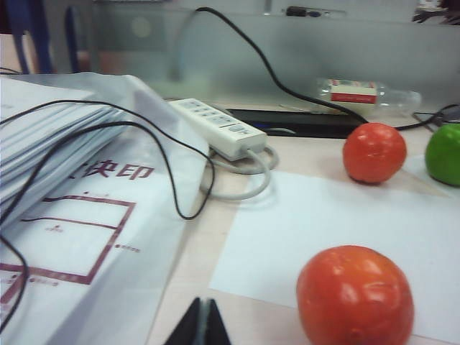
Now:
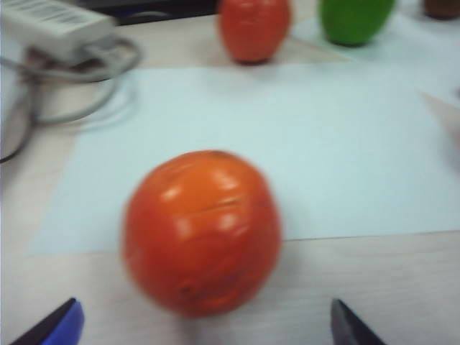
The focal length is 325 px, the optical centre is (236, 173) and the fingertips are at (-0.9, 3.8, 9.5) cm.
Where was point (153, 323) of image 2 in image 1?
out of view
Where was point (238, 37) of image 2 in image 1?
[360, 163]
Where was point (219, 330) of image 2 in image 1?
out of view
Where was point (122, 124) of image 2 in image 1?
[268, 210]
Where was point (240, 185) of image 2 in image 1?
[392, 275]
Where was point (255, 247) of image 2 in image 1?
[401, 321]
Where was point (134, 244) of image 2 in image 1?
[314, 298]
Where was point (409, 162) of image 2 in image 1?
out of view
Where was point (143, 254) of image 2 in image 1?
[322, 305]
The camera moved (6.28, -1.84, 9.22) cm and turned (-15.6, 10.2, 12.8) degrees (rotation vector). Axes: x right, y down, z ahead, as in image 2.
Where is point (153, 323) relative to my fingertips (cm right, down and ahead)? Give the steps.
Match in image 1: out of view, so can't triangulate
Depth ≈ 16.5 cm
Right of the camera = (x - centre x) * depth / focal length = (153 - 236) * 16.5 / 325 = -4.2 cm
Down from the camera = (y - centre y) * depth / focal length = (323 - 173) * 16.5 / 325 = 7.6 cm
From the fingertips = (right, down, depth) - fingertips = (-4.2, 7.6, 16.5) - (-0.9, 3.8, 9.5) = (-3.3, 3.8, 7.0) cm
Would closing now pinch that exact spot? no
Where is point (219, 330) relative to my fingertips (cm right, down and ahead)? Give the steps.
Match in image 1: out of view, so can't triangulate
Depth ≈ 16.2 cm
Right of the camera = (x - centre x) * depth / focal length = (219 - 236) * 16.2 / 325 = -0.8 cm
Down from the camera = (y - centre y) * depth / focal length = (330 - 173) * 16.2 / 325 = 7.8 cm
From the fingertips = (right, down, depth) - fingertips = (-0.8, 7.8, 16.2) - (-0.9, 3.8, 9.5) = (0.1, 4.0, 6.7) cm
Would closing now pinch that exact spot? no
